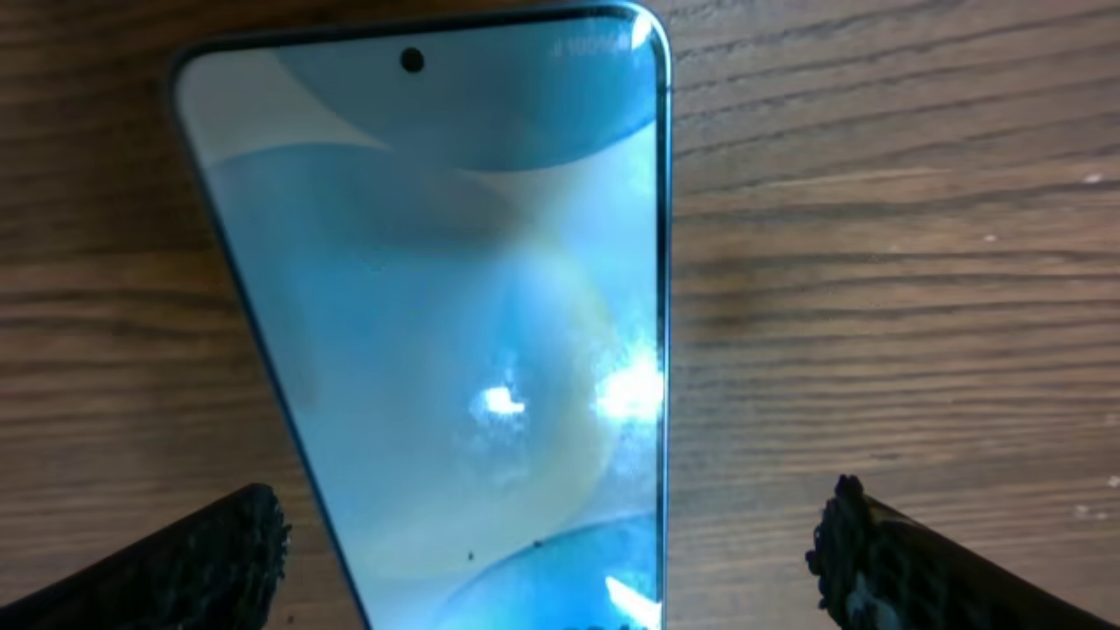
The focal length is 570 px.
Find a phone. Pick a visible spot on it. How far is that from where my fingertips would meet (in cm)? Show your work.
Where the fingertips would meet: at (555, 517), depth ~ 9.5 cm
Phone: at (429, 156), depth ~ 8.8 cm
Forward = object depth - fingertip depth = 8.8 - 9.5 = -0.7 cm
Right of the fingertips ~ -1.9 cm
Down from the fingertips ~ -5.8 cm
Distance = sqrt(forward**2 + right**2 + down**2) = sqrt((-0.7)**2 + (-1.9)**2 + (-5.8)**2) = 6.1 cm
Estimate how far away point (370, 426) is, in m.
0.113
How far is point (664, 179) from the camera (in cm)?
9.2
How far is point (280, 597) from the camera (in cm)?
14.6
